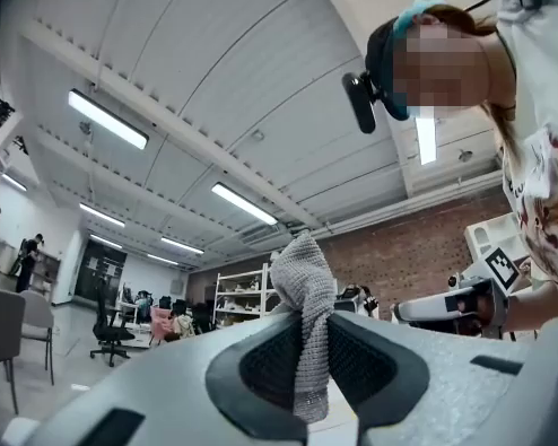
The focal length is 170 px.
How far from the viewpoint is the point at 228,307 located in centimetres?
407.4

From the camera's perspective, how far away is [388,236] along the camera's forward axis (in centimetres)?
266.3

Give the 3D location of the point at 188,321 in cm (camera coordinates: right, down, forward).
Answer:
(-191.6, 195.9, 308.6)

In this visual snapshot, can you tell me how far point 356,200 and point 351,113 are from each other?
1.718 meters

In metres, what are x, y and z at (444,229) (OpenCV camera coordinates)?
(2.669, 0.095, 1.997)

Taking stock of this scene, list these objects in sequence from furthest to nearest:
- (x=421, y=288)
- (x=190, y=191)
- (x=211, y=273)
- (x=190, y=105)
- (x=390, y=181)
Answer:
(x=211, y=273) → (x=190, y=191) → (x=390, y=181) → (x=421, y=288) → (x=190, y=105)

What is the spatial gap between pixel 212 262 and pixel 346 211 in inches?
176.56

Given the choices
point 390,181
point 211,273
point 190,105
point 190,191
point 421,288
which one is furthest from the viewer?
point 211,273

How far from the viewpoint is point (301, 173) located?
255.2cm

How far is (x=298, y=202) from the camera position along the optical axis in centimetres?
321.4

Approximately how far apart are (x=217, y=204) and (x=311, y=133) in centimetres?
236.2

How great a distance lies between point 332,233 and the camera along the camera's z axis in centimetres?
331.5

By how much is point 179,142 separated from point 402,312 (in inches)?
111.02

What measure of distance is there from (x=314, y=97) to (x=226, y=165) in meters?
1.382

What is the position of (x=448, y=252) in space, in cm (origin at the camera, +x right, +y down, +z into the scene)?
(261.9, 45.5, 184.6)

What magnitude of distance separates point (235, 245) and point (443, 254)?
4.963 metres

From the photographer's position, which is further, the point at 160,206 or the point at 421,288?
the point at 160,206

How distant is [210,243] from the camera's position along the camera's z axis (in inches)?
200.96

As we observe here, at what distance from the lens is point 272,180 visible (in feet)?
8.985

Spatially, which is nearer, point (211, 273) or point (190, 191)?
point (190, 191)

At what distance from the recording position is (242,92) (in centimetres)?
155.8

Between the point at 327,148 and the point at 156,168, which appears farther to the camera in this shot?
the point at 156,168

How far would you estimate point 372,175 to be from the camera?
2.341m
